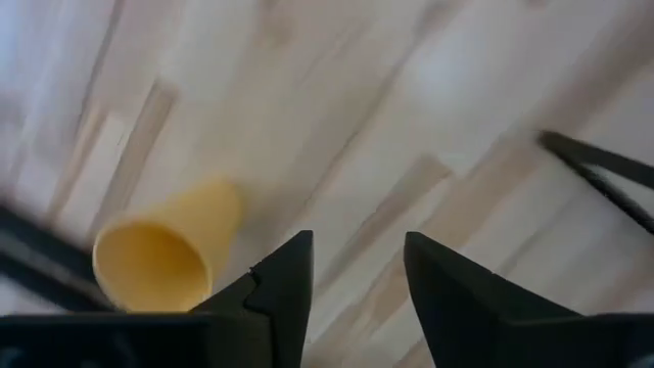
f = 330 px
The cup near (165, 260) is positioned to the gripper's left.
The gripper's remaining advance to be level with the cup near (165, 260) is 13 centimetres.
